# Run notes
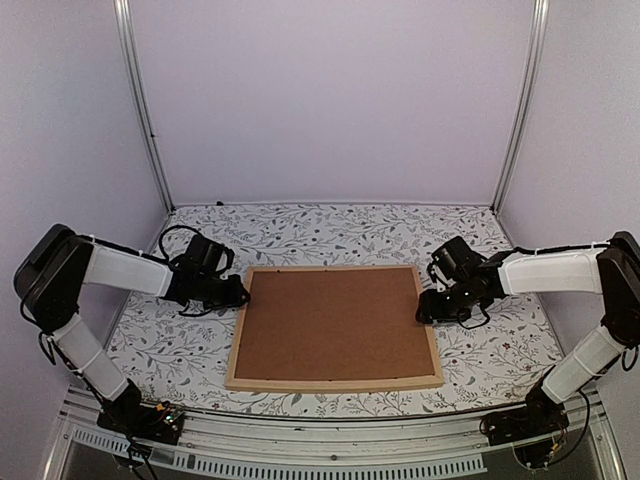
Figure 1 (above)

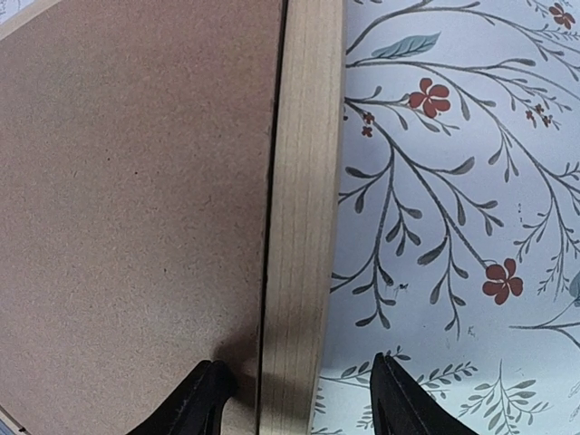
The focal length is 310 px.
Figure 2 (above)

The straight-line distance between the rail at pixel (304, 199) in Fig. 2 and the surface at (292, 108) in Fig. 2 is 3 cm.
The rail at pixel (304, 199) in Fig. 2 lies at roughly 9 cm from the camera.
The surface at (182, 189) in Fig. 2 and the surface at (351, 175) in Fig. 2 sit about 6 cm from each other.
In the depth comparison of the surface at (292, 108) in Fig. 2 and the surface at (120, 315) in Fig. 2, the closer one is the surface at (292, 108) in Fig. 2.
